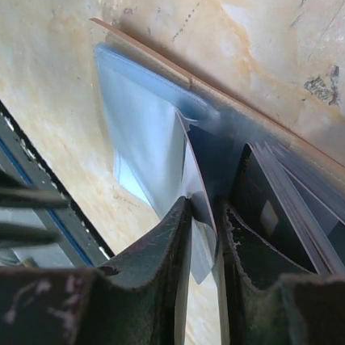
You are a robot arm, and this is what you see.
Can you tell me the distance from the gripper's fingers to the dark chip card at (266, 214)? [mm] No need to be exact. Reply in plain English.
Straight-line range from the fingertips to the dark chip card at (266, 214): 40 millimetres.

